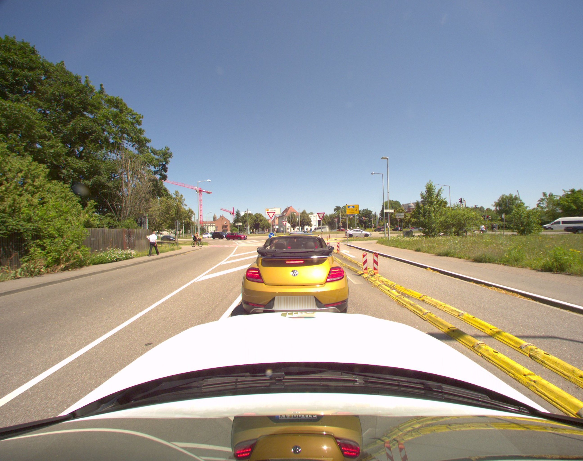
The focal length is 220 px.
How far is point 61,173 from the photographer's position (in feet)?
49.3

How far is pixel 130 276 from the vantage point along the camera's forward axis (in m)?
8.77

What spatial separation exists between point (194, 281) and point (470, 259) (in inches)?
421

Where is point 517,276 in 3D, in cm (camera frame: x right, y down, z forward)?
(609, 129, 599)

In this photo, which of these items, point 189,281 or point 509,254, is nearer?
point 189,281

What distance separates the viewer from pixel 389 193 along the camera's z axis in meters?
20.8

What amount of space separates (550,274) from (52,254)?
59.6ft

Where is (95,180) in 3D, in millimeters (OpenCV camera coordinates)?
(-14003, -3378, 15261)

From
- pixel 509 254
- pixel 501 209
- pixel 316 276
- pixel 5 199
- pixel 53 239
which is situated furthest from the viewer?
pixel 501 209

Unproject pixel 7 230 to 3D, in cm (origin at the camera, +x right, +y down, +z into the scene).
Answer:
(-1102, 6, 836)

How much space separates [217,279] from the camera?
7.21 m

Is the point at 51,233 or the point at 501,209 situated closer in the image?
the point at 51,233

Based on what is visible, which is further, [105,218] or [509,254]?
[105,218]

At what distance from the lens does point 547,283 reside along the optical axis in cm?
529

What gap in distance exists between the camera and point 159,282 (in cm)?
711

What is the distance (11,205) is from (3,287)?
5.65 metres

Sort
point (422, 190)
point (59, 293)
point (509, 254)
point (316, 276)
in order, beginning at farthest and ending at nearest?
point (422, 190) > point (509, 254) > point (59, 293) > point (316, 276)

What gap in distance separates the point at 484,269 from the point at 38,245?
1752cm

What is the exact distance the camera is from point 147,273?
9177 mm

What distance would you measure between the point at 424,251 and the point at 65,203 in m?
20.4

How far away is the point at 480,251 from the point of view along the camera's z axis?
8.60 meters

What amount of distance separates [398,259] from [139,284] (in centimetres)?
1077

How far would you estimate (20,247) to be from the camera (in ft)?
29.5
